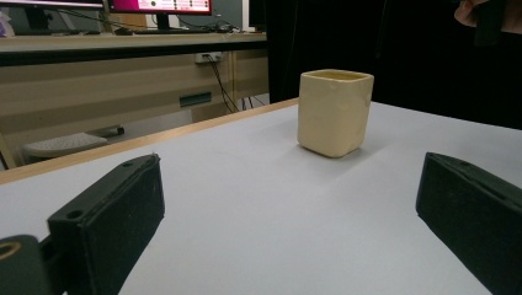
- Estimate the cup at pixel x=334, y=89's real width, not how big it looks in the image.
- Just about 3.9in.
